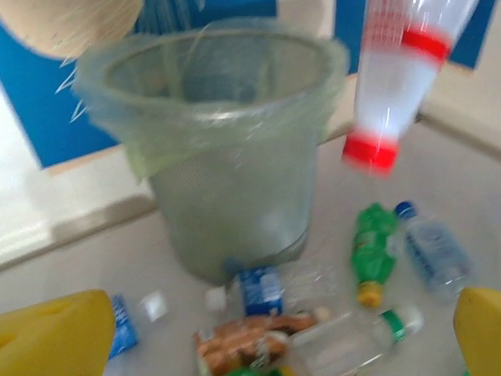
Drag the green bottle at <374, 255> horizontally toward the nearest side edge of the frame. Which of its sides is at the front, right or left?
Answer: Right
Does the red cap at <374, 153> fail to be nearer the lens than the green bottle at <374, 255>?
Answer: No
If I push the green bottle at <374, 255> from its left side, will it move toward the centre or away from the centre of the photo?
Answer: Away from the centre
Under the convention that brightness falls off with distance from the lens in a depth image, which object shows up more dimly, the blue-labelled bottle at <444, 267> or the red cap at <374, 153>?
Answer: The blue-labelled bottle
If you faced the camera, which of your ears, left or right, would be nearer to the blue-labelled bottle at <444, 267>?
Answer: Left
